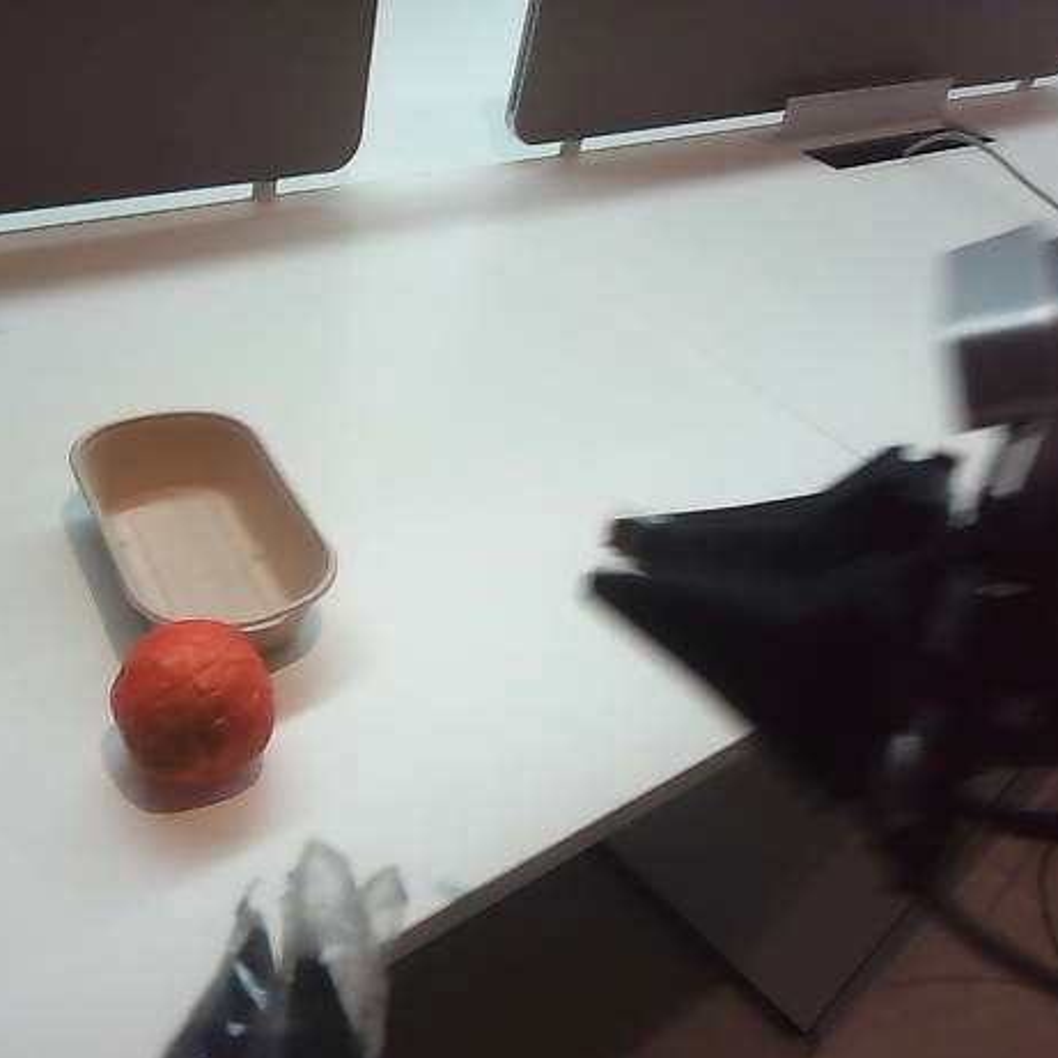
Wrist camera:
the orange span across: 6.8 cm
